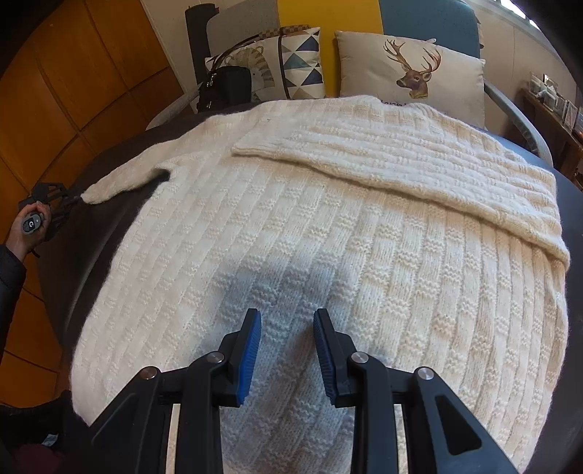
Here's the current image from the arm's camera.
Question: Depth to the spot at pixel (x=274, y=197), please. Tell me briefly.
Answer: It's about 17.8 cm away.

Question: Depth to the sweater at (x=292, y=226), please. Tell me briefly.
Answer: It's about 15.8 cm away.

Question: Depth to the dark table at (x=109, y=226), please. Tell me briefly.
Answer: It's about 26.2 cm away.

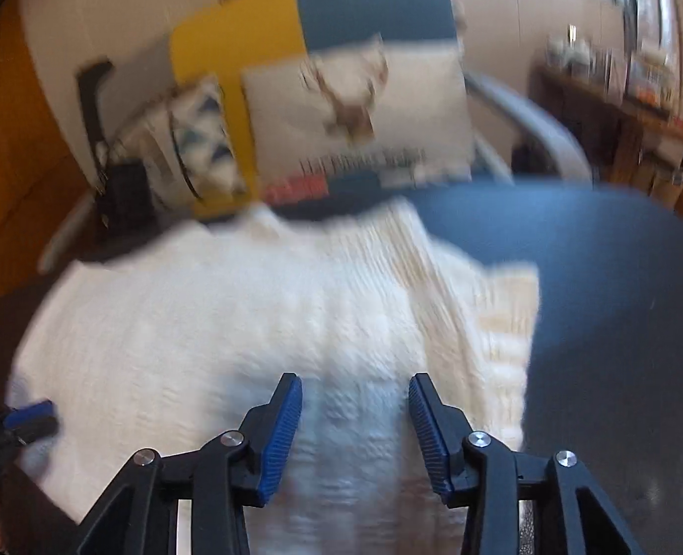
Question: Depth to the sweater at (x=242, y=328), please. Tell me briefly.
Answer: It's about 15.4 cm away.

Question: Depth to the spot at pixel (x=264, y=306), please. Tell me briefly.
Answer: It's about 16.2 cm away.

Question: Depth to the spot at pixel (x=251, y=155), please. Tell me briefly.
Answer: It's about 73.5 cm away.

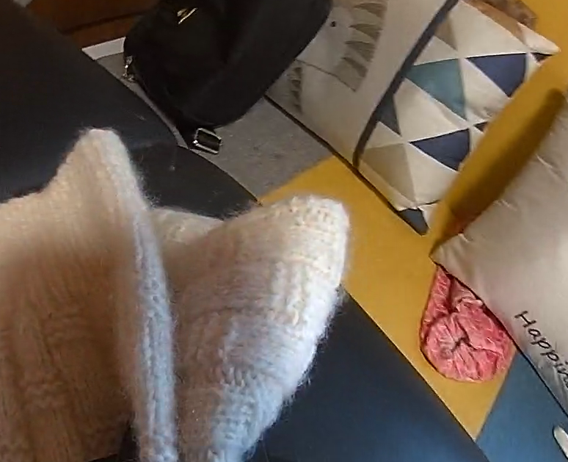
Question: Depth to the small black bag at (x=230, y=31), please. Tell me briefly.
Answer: It's about 51.5 cm away.

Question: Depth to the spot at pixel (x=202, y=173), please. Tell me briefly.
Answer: It's about 26.1 cm away.

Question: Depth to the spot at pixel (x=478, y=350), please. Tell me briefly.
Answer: It's about 50.6 cm away.

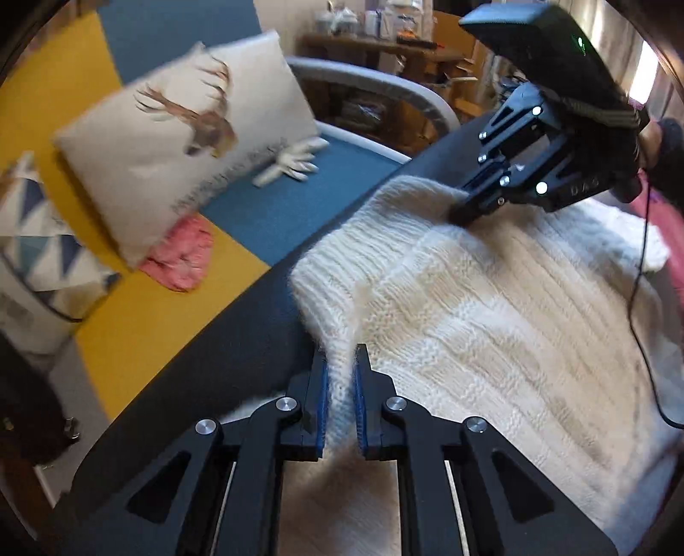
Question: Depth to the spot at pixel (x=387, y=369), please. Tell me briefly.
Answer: It's about 11.8 cm away.

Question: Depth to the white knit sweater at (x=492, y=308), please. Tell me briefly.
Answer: It's about 13.4 cm away.

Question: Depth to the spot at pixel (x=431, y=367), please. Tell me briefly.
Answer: It's about 11.8 cm away.

